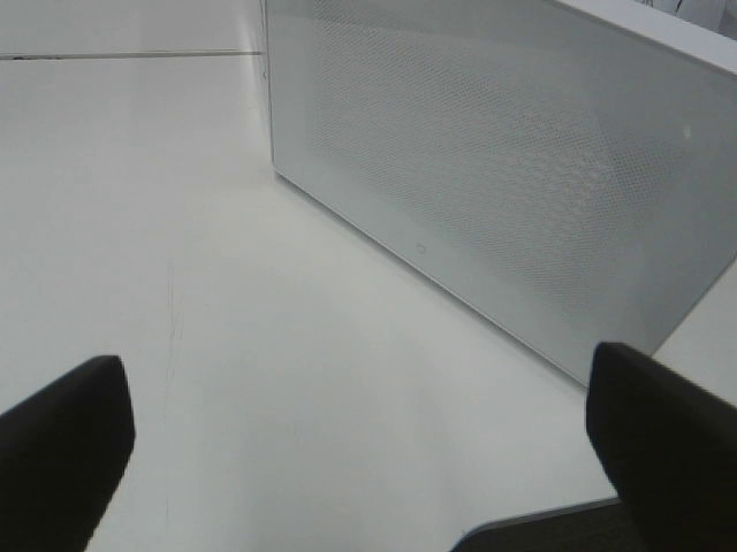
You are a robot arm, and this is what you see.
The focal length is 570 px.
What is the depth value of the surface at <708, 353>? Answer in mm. The depth is 447 mm.
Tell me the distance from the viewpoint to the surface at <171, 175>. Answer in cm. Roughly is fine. The depth is 54 cm.
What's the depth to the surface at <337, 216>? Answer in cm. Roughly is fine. It's roughly 52 cm from the lens.
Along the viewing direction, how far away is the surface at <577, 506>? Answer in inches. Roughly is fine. 14 in.
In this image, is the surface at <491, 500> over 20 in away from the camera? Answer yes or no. no
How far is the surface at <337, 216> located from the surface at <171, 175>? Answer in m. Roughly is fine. I get 0.17 m.
